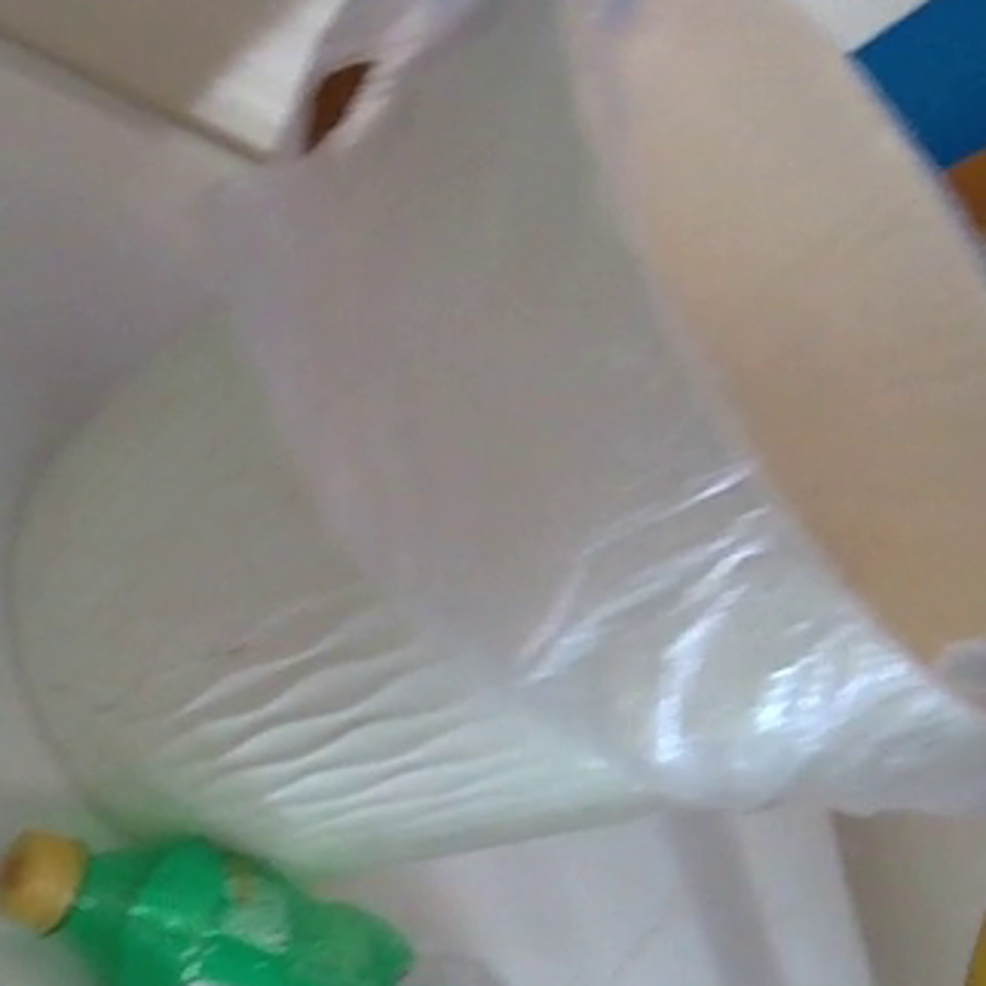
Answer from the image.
**If the robot grabbed the yellow cap at (41, 877) when it meant to grab the green bottle at (197, 938), did it err to the left or right?**
left

**To avoid crossing, the arm entering from the image's left edge should take which object, the green bottle at (197, 938) or the yellow cap at (41, 877)?**
the yellow cap

